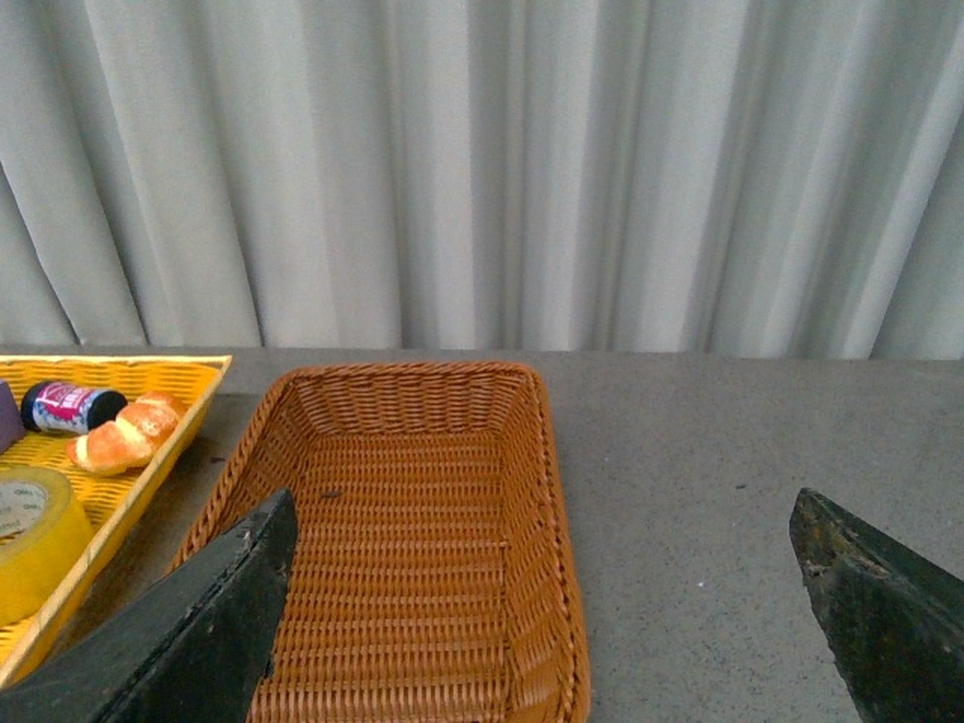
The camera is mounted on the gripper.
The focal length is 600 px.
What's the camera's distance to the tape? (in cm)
Roughly 38.5 centimeters

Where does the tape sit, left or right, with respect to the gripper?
Left

